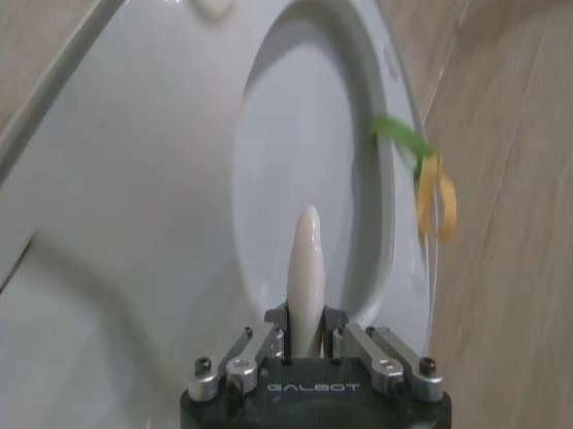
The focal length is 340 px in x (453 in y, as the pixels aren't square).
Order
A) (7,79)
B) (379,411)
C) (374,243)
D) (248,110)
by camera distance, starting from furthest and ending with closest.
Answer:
(7,79) > (374,243) > (248,110) > (379,411)

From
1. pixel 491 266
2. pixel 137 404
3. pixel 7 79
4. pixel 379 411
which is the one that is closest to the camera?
pixel 379 411

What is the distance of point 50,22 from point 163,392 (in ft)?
1.538

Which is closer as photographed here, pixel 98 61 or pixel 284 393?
pixel 284 393

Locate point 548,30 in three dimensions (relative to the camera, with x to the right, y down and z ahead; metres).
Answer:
(0.653, -0.345, 0.820)

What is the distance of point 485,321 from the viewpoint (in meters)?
0.638

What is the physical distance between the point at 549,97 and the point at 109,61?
0.893 meters

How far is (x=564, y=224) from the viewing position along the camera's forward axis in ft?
2.010

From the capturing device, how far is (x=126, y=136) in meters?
0.209

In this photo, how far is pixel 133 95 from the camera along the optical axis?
20.9 cm

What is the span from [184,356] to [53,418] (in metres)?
0.083

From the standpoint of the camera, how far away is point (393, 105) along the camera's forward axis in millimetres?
426

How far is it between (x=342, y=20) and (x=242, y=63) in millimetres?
211

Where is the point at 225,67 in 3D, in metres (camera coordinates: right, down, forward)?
(-0.045, -0.080, 0.243)

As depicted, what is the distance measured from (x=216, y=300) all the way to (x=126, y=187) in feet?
0.279

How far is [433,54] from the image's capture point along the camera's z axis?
99.8 centimetres

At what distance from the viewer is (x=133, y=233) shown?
0.719ft

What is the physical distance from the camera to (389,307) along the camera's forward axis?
1.125 ft

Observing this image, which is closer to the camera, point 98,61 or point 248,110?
point 98,61

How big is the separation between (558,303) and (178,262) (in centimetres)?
64.6

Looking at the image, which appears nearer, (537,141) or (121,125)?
(121,125)

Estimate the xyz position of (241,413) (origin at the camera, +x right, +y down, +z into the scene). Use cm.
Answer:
(-1.5, 4.9, 11.1)

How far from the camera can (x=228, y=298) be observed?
250 millimetres
